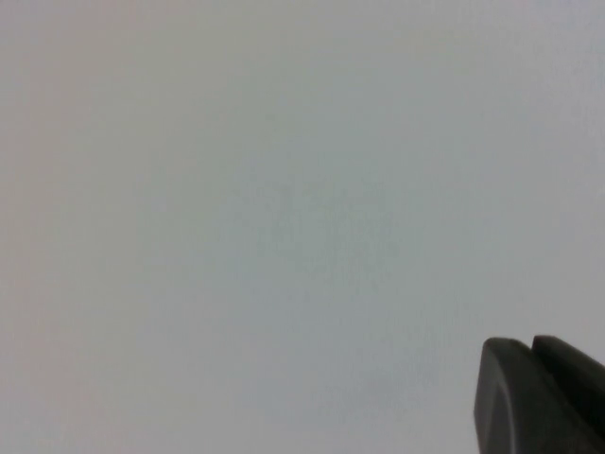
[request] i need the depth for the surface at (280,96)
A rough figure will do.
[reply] 29 centimetres, roughly.
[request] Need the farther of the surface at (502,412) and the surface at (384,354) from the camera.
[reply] The surface at (384,354), I'd say.
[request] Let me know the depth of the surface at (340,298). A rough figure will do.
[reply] 29 centimetres.
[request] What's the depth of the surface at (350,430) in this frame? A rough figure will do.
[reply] The surface at (350,430) sits about 29 centimetres away.
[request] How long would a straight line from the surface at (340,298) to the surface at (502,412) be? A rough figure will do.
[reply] Close to 19 centimetres.
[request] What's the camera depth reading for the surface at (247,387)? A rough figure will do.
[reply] 30 centimetres, roughly.
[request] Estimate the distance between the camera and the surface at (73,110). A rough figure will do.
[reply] Roughly 30 centimetres from the viewpoint.
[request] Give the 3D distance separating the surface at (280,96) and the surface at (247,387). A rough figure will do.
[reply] Roughly 15 centimetres in a straight line.
